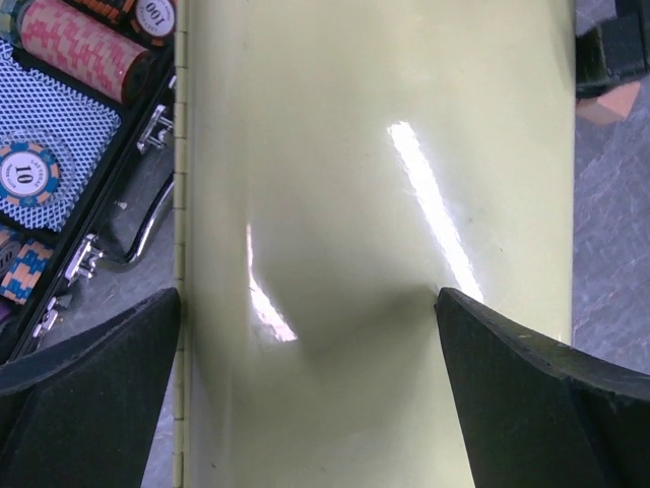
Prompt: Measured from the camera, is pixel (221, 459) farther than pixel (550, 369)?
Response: yes

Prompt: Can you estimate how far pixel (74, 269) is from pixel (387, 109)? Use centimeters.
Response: 22.2 cm

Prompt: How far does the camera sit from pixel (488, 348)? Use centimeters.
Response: 10.8 cm

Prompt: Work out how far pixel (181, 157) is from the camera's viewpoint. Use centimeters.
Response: 14.0 cm

